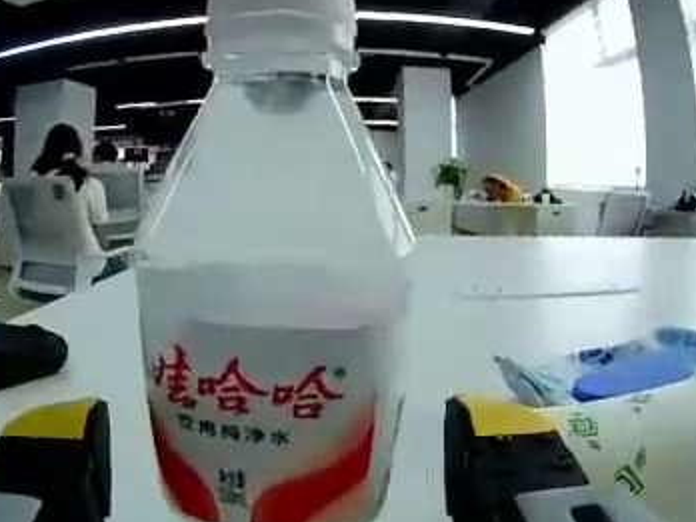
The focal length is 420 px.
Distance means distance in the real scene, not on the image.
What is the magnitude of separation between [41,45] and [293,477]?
553.7 cm

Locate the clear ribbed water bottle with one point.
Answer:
(279,321)

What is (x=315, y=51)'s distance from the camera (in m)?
0.079

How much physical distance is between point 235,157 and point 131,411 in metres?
0.209

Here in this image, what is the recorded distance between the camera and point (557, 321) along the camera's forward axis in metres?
0.415

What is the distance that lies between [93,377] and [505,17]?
17.187ft

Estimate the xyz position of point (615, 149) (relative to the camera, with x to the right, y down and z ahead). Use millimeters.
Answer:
(2540, -929, 3291)

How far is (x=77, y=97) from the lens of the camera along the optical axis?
165.08 inches

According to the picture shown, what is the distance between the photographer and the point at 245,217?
75 millimetres

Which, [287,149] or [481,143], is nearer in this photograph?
[287,149]

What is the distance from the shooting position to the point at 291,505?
75 mm

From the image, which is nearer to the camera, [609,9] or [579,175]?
[609,9]

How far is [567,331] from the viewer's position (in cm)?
38.1

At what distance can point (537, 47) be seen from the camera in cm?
463.3

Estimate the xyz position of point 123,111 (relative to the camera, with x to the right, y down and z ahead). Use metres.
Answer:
(-2.833, -1.864, 4.574)

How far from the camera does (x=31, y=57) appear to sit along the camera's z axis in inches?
148.83

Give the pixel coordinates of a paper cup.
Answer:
(657, 441)

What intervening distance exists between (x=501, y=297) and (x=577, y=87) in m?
4.501
